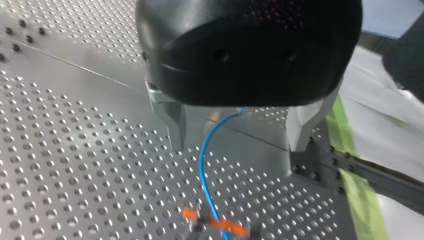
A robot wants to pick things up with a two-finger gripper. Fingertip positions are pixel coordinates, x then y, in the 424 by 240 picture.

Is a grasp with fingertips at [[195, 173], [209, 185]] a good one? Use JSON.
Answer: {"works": false, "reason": "slips"}

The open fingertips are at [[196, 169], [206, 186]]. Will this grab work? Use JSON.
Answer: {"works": false, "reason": "too_narrow"}

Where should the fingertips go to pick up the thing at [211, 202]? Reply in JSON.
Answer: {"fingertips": [[191, 177], [211, 178]]}

